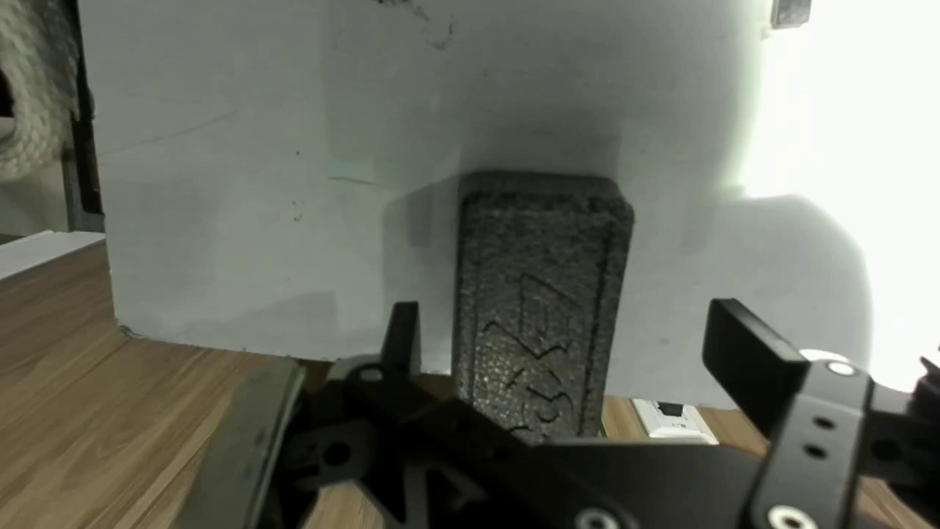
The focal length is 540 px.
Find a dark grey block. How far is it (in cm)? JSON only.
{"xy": [546, 222], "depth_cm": 15.2}
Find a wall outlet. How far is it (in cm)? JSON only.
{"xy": [673, 421], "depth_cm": 65.7}
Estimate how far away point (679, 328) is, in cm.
18.7
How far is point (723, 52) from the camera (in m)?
0.160
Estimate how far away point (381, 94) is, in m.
0.172
